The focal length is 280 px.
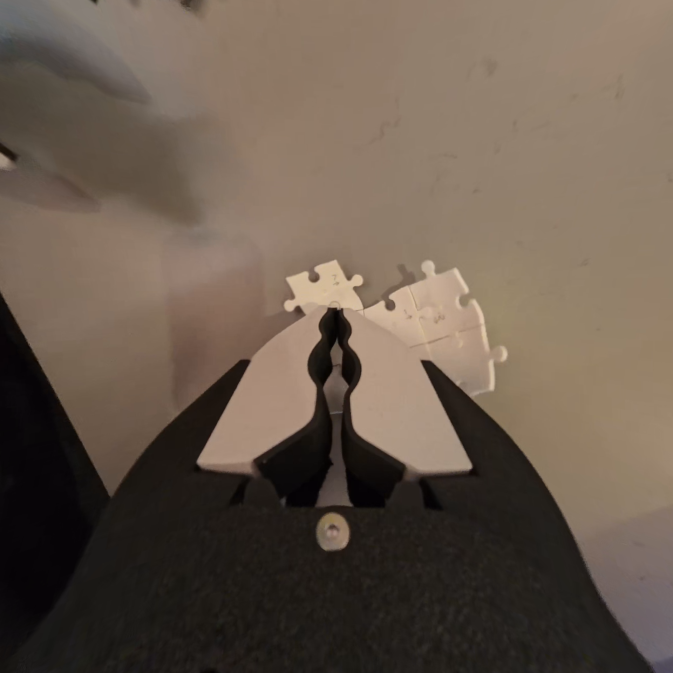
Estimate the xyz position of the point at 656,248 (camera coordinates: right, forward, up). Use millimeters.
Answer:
(152, 134, 42)

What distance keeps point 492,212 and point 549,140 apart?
0.039 metres

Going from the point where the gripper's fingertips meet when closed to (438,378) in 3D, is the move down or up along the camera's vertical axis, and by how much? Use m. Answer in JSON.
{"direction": "down", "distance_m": 0.024}

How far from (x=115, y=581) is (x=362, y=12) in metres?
0.210

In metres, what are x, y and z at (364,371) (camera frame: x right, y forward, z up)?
(0.009, 0.090, -0.011)

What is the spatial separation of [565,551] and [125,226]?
0.204 metres

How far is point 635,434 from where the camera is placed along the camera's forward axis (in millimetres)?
145

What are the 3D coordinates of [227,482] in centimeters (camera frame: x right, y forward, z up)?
(-2.3, 6.0, -3.1)

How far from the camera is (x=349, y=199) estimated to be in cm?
14.0

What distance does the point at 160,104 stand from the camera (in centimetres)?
13.9

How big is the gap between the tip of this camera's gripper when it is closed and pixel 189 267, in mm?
81

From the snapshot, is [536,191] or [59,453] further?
[59,453]

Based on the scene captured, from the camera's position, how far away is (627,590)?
15.4cm

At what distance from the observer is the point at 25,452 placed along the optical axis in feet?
0.518

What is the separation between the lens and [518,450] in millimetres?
67

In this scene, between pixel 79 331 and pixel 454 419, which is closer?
pixel 454 419

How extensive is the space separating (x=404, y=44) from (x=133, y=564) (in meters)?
0.203

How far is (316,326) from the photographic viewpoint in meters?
0.111

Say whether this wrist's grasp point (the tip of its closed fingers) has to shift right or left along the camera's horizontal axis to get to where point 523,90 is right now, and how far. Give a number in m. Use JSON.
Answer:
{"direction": "right", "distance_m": 0.086}

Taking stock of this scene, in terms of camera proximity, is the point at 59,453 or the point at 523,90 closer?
the point at 523,90

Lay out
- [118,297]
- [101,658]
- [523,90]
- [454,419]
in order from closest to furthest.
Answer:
[101,658], [454,419], [523,90], [118,297]

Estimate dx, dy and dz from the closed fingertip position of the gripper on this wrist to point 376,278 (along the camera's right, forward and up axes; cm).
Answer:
(2.1, 0.1, 1.9)

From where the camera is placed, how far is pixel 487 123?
132mm

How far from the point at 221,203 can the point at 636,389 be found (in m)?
0.230

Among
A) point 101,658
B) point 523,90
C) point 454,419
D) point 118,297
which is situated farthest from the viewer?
point 118,297

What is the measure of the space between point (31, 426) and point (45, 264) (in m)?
0.093

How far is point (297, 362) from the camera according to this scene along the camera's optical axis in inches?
3.66
